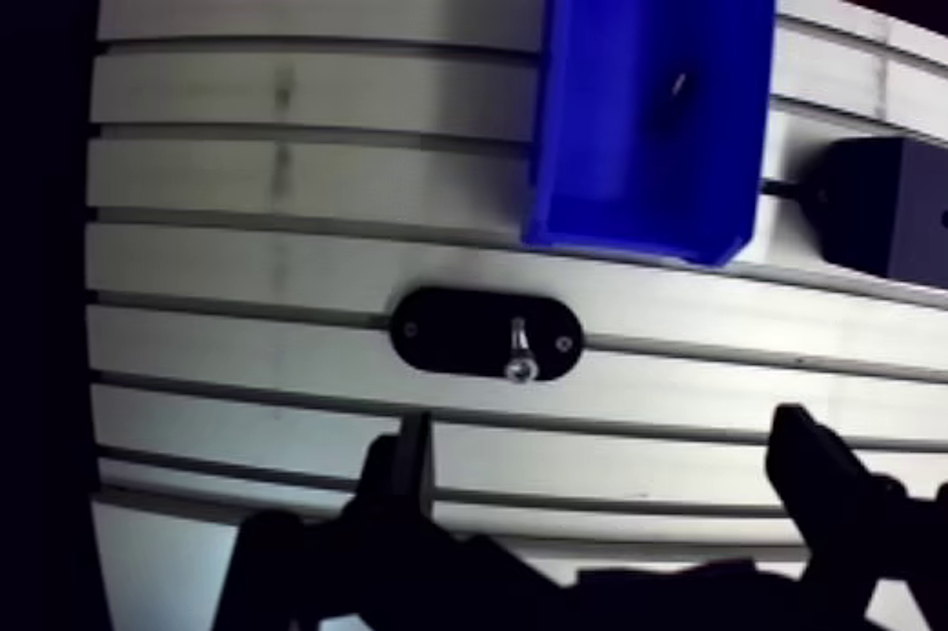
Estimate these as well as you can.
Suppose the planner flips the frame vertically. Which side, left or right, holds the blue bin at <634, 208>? Right
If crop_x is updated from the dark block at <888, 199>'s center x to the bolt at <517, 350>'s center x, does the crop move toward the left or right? Left
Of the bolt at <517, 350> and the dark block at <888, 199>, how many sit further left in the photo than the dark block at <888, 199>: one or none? One
